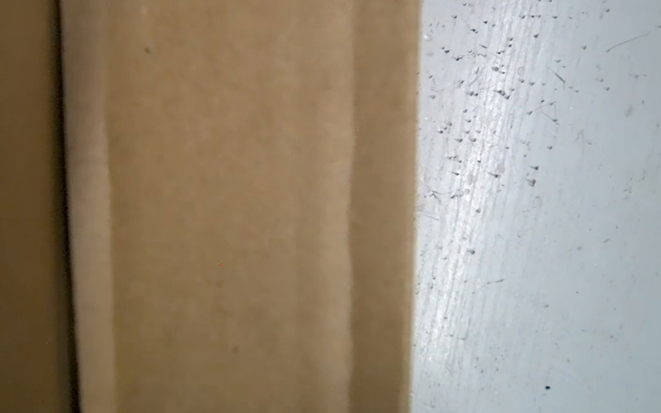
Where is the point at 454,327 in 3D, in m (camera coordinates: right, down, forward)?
(0.058, 0.056, 0.250)

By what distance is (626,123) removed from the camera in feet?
0.81

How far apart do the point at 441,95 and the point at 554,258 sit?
9.4 centimetres

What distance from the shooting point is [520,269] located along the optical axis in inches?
9.88

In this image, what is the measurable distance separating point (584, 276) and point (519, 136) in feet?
0.24

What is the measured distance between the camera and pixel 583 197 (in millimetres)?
250

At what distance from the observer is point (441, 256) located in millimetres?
244

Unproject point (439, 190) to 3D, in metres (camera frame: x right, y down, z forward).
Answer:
(0.051, -0.009, 0.239)

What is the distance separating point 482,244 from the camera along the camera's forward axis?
24.6 cm

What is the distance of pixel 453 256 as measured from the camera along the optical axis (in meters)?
0.24

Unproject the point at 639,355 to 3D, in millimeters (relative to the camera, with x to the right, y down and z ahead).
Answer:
(144, 66, 266)

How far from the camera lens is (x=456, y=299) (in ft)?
0.81

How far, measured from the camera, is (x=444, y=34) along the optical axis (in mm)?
229

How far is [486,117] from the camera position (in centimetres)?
23.7

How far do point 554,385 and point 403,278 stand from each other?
0.755 ft
